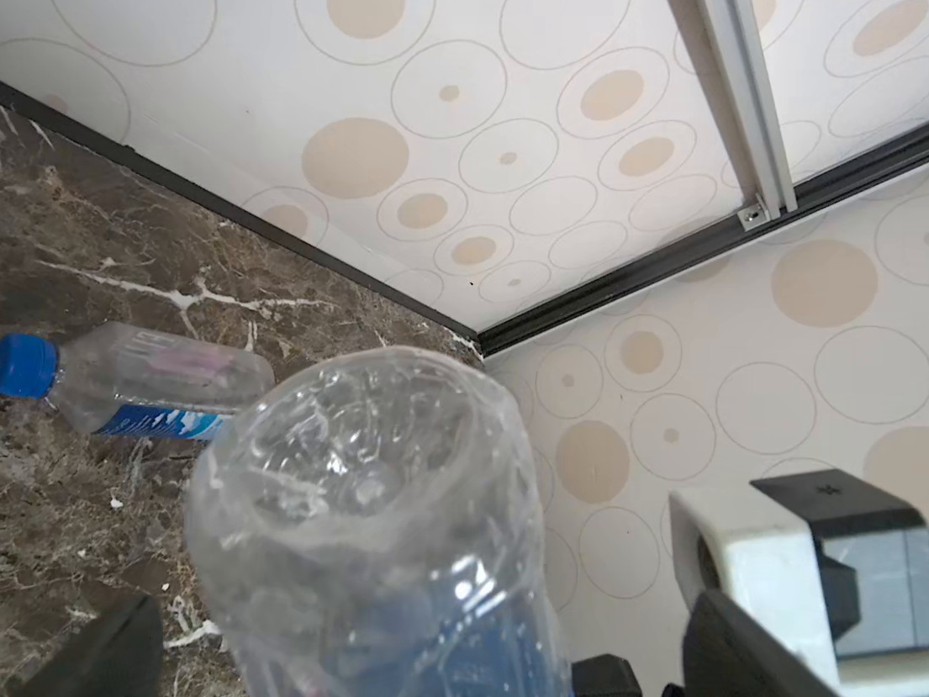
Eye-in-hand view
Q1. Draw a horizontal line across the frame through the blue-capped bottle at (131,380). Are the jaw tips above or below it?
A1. The jaw tips appear below the blue-capped bottle at (131,380) in the frame.

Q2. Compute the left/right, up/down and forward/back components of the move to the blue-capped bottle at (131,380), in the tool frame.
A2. The gripper should go 6.3 in left, 3.6 in down and 8.3 in forward.

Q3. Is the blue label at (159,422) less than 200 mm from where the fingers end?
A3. No

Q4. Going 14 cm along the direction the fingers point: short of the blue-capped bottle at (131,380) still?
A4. Yes

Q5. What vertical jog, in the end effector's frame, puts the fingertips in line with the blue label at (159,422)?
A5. The gripper's vertical error to the blue label at (159,422), expressed in its own frame, is 4.8 in down.

